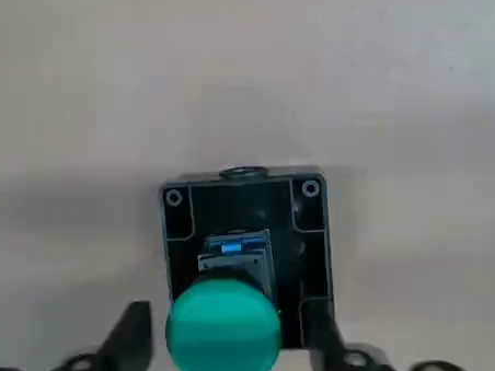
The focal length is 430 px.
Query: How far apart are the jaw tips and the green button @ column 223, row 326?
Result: 2.3cm
